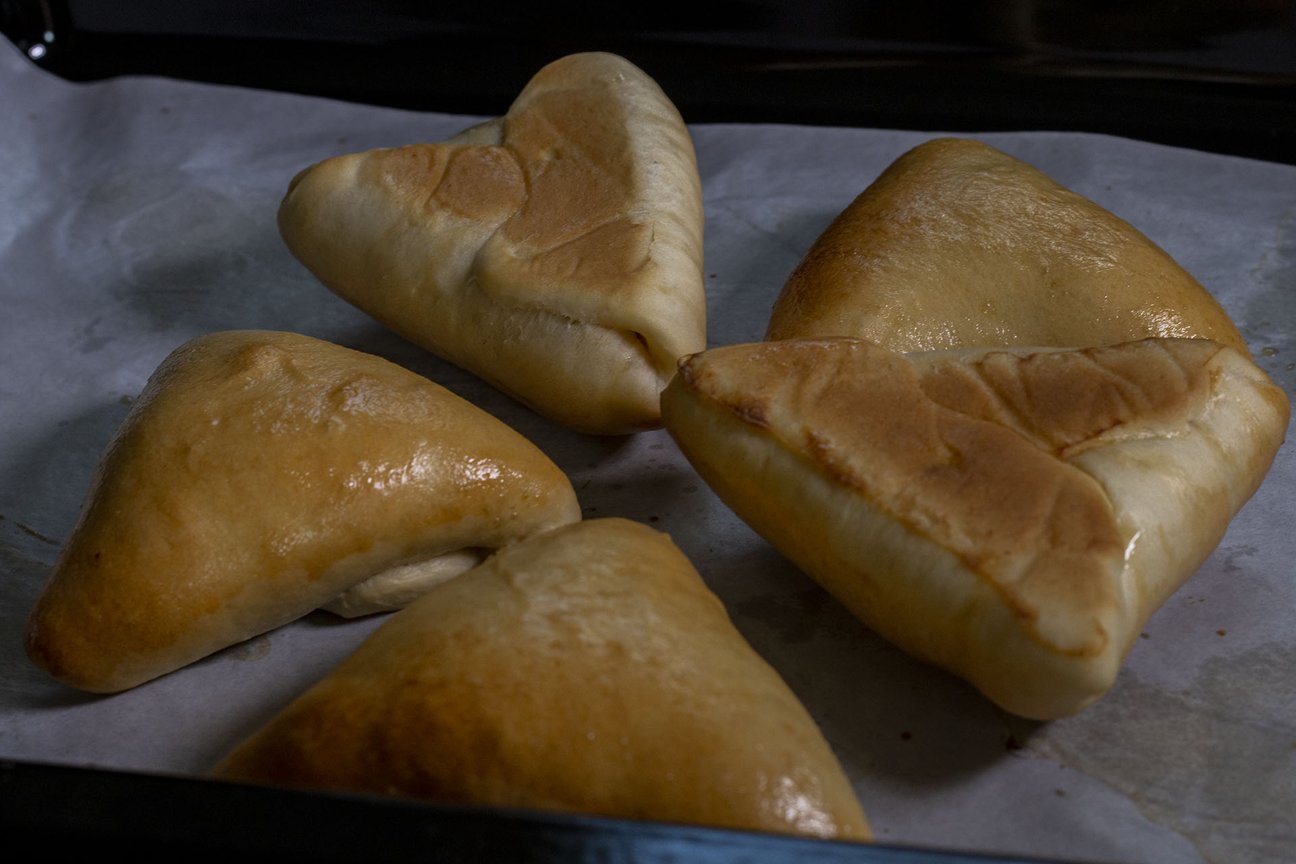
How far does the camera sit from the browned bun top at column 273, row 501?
33.7 centimetres
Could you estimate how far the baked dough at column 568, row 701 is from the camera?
29.1 centimetres
